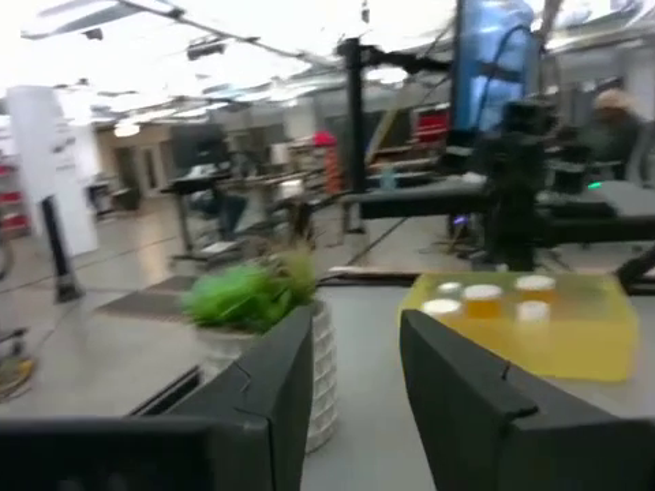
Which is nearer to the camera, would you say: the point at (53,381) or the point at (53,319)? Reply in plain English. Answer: That would be the point at (53,381).
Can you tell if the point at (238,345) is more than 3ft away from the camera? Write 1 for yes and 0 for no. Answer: 0
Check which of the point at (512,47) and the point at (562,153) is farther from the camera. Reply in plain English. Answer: The point at (512,47), I'd say.
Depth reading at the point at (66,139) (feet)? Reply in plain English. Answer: Roughly 16.2ft from the viewpoint.
